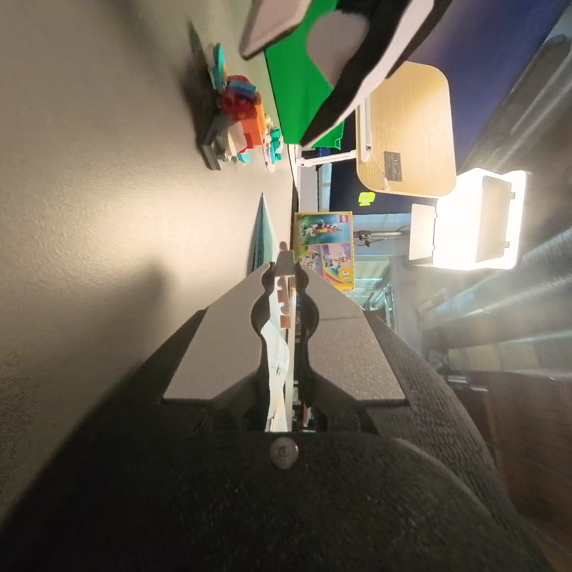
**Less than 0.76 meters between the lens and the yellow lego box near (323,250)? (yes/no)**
yes

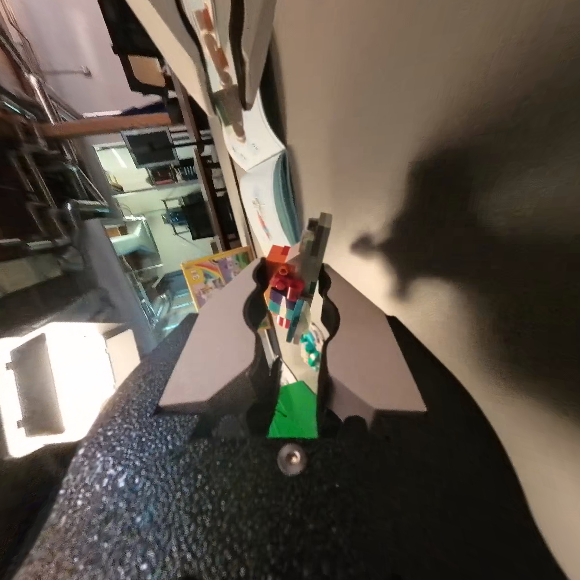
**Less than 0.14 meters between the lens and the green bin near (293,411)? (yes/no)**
no

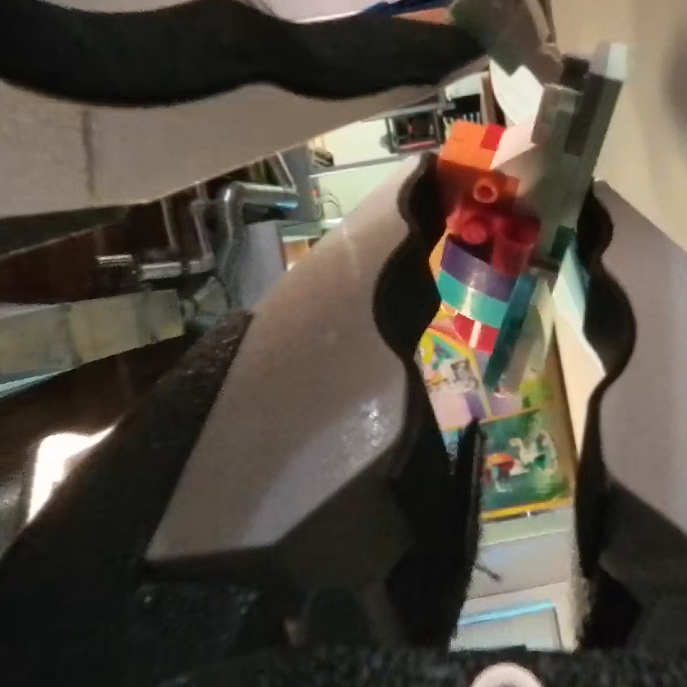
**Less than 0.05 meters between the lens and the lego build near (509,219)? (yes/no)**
no

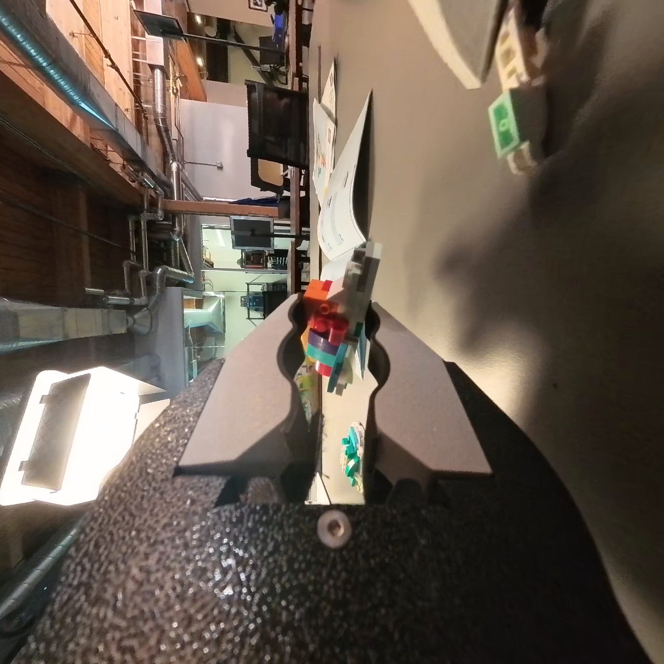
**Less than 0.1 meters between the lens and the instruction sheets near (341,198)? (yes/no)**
no

